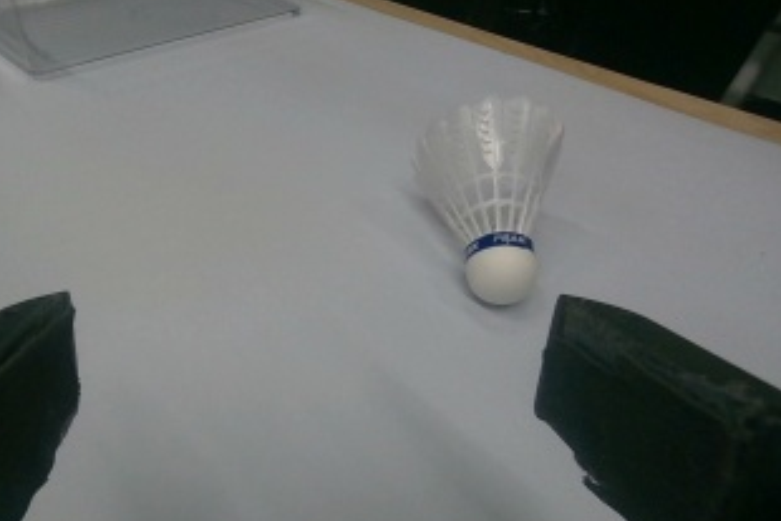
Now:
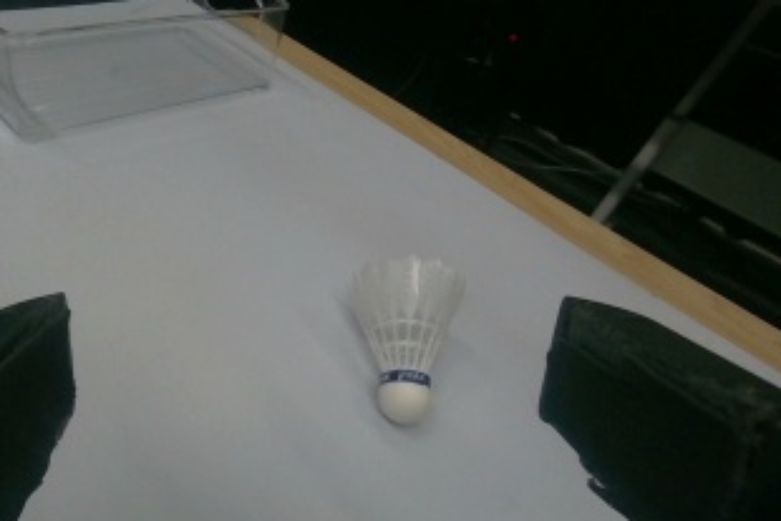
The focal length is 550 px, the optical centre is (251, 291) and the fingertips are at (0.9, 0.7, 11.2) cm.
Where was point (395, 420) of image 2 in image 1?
[490, 302]
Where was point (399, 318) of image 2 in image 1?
[481, 173]
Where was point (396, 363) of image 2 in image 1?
[485, 229]
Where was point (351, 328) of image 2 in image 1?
[423, 215]
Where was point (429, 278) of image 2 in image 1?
[515, 119]
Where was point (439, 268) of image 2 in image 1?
[527, 106]
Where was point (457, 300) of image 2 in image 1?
[554, 153]
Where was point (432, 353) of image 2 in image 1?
[531, 212]
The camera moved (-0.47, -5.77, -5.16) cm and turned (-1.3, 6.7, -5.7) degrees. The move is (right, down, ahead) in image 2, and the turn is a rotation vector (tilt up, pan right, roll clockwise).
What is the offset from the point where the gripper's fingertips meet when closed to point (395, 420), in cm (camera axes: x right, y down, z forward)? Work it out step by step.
Match in image 1: (490, 302)
Lens distortion: small
Without the rotation = (490, 302) rotated by (1.3, -6.7, 5.7) degrees = (415, 309)
Parallax in y = 309 - 420 = -111 px
Pixels from centre = 309 - 291 = 18 px
Depth = (focal length · move down - pixels from centre · move ahead) / parallax = (550 · (-5.77) - 18 · (-5.16)) / (-111) = (-3173.5 - (-92.88)) / (-111) = -3080.62 / (-111) = 27.8 cm
Right of the camera = (x - centre x) · depth / focal length = (395 - 251) · 27.8 / 550 = 7.3 cm
Down from the camera = (y - centre y) · depth / focal length = (420 - 291) · 27.8 / 550 = 6.5 cm
From the fingertips = (right, down, depth) - fingertips = (7.3, 6.5, 27.8) - (0.9, 0.7, 11.2) = (6.4, 5.8, 16.6) cm
Between the fingers? no
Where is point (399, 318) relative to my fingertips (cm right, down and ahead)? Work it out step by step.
Match in image 1: (481, 173)
Lens distortion: small
Without the rotation = (481, 173) rotated by (1.3, -6.7, 5.7) degrees = (420, 185)
Parallax in y = 185 - 318 = -133 px
Pixels from centre = 185 - 291 = -106 px
Depth = (focal length · move down - pixels from centre · move ahead) / parallax = (550 · (-5.77) - (-106) · (-5.16)) / (-133) = (-3173.5 - 546.96) / (-133) = -3720.46 / (-133) = 28.0 cm
Right of the camera = (x - centre x) · depth / focal length = (399 - 251) · 28.0 / 550 = 7.5 cm
Down from the camera = (y - centre y) · depth / focal length = (318 - 291) · 28.0 / 550 = 1.4 cm
From the fingertips = (right, down, depth) - fingertips = (7.5, 1.4, 28.0) - (0.9, 0.7, 11.2) = (6.6, 0.7, 16.8) cm
Between the fingers? no
